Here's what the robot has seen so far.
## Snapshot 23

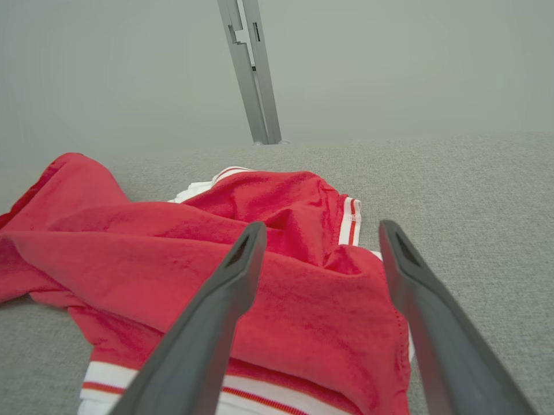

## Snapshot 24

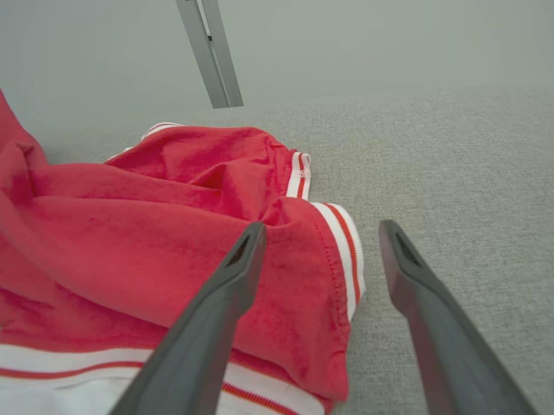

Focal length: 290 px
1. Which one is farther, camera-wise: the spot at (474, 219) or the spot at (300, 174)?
the spot at (300, 174)
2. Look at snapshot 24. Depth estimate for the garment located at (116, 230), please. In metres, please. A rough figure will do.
0.15 m
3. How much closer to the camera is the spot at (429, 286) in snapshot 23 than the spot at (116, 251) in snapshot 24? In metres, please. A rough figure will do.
0.07 m
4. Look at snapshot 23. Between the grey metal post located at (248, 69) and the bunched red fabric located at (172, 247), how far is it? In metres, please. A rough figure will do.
0.58 m
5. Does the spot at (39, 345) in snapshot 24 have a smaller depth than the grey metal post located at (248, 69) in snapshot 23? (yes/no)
yes
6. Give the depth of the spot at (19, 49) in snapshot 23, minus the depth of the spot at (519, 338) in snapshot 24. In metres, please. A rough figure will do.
0.60 m
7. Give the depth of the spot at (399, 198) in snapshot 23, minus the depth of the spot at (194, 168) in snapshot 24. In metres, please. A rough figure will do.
0.05 m
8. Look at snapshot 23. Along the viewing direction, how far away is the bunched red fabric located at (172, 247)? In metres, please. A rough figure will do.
0.18 m
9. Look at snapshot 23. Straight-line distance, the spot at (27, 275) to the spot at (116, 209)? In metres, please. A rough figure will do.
0.08 m
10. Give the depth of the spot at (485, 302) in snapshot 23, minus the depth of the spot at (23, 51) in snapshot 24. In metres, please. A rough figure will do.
-0.50 m
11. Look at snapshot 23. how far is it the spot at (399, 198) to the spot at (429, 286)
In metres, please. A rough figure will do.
0.20 m
